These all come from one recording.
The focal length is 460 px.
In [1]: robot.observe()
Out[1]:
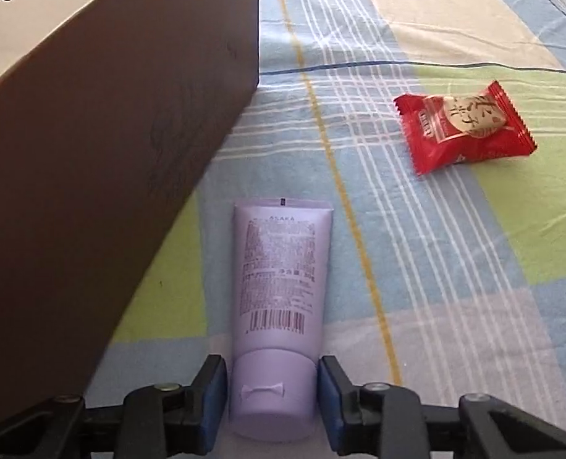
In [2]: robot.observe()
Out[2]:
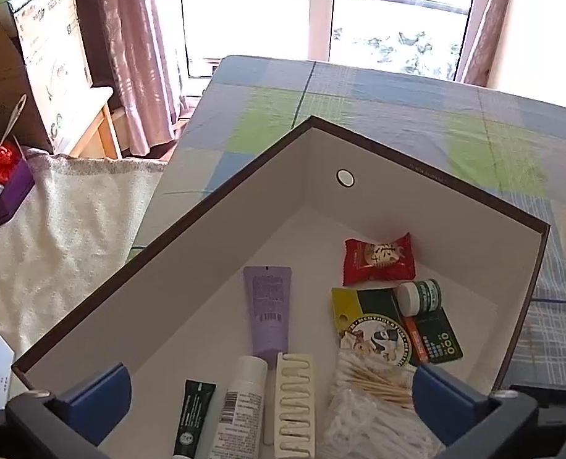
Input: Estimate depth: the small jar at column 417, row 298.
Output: roughly 40.2 cm
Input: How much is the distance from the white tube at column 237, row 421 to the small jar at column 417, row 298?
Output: roughly 19.3 cm
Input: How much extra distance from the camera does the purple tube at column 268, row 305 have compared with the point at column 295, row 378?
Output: roughly 7.1 cm
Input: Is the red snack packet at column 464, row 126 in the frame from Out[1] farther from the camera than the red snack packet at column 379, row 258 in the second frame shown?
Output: no
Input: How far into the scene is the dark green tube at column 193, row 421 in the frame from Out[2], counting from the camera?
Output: roughly 32.9 cm
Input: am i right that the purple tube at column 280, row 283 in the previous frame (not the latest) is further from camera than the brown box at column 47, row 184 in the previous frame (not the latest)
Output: yes
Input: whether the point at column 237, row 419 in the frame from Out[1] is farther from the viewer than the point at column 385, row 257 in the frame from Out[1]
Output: no
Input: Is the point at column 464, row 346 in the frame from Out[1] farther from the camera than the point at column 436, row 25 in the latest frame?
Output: no
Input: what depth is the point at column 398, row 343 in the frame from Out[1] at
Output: roughly 17.8 cm
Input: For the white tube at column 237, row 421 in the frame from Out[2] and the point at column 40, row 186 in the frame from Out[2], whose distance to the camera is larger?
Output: the point at column 40, row 186 in the frame from Out[2]
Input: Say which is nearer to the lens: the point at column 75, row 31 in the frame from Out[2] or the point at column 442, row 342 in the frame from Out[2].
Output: the point at column 442, row 342 in the frame from Out[2]
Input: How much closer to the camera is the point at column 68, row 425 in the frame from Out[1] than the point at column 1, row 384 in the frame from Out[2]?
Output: 51.3 cm
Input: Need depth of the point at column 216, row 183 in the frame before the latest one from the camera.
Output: roughly 22.9 cm
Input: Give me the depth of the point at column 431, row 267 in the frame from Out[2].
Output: roughly 46.0 cm
